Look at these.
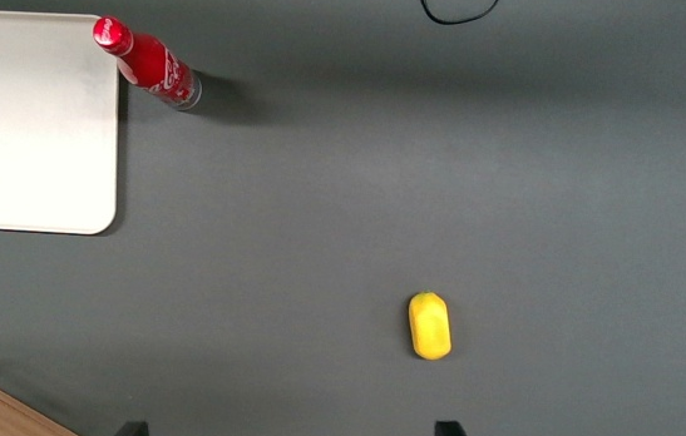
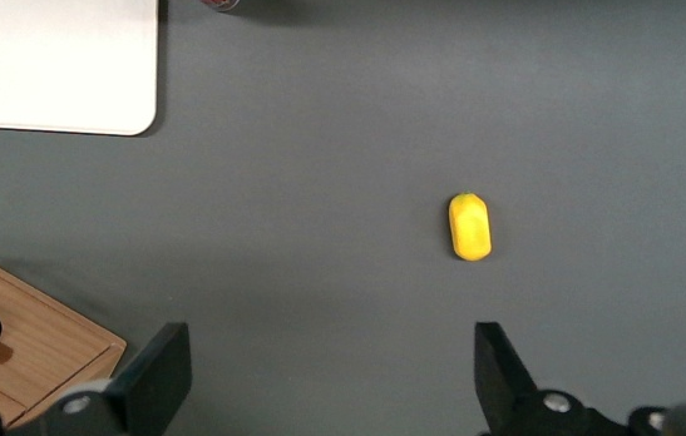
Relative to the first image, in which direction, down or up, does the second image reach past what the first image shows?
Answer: Down
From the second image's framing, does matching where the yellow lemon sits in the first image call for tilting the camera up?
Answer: Yes
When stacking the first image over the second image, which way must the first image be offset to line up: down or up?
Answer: Up
